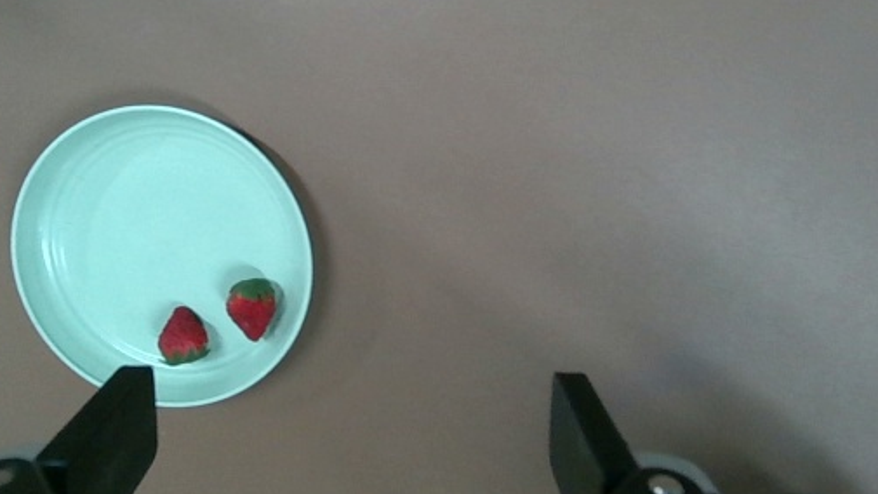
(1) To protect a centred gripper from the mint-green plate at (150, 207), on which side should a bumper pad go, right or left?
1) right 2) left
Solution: 2
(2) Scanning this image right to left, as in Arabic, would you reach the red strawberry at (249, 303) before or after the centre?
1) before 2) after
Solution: 2
